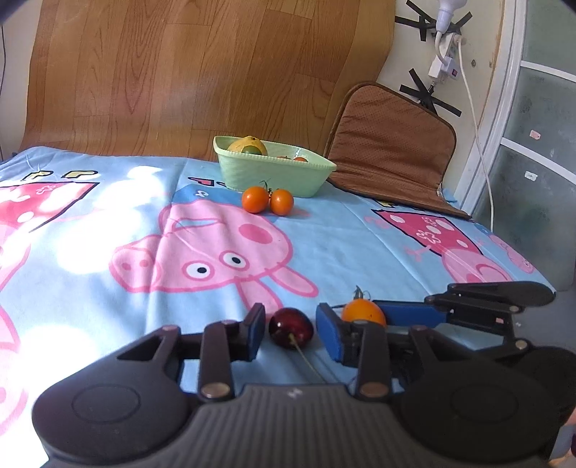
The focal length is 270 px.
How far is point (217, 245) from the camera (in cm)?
22.3
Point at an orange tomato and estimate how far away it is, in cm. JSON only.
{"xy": [280, 200], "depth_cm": 29.4}
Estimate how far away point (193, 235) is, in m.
0.228
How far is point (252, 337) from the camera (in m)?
0.111
